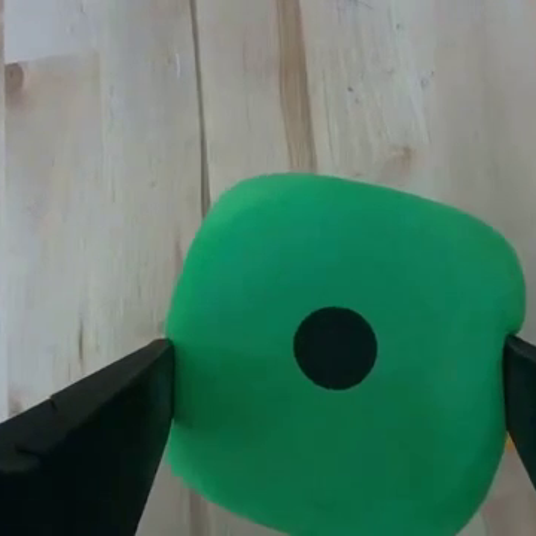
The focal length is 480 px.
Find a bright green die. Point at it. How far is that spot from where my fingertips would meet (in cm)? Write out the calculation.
Where the fingertips would meet: pixel (339, 356), depth: about 11.0 cm
Bright green die: pixel (334, 389), depth: about 9.5 cm
Forward = object depth - fingertip depth = 9.5 - 11.0 = -1.5 cm
Right of the fingertips: about -0.2 cm
Down from the fingertips: about 0.4 cm
Total distance = sqrt(forward^2 + right^2 + down^2) = sqrt((-1.5)^2 + (-0.2)^2 + 0.4^2) = 1.6 cm
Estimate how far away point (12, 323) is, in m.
0.185
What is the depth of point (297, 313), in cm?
9.8
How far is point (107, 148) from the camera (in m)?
0.187
